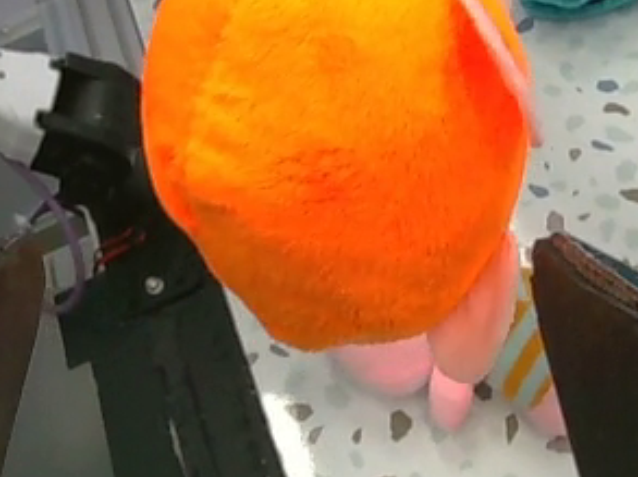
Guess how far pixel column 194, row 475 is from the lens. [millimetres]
580 millimetres.

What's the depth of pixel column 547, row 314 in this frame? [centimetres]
14.4 centimetres.

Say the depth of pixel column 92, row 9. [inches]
32.3 inches.

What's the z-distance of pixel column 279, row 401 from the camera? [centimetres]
59.5 centimetres.

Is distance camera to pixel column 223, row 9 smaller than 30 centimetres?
Yes.

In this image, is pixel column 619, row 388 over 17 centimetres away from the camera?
No.

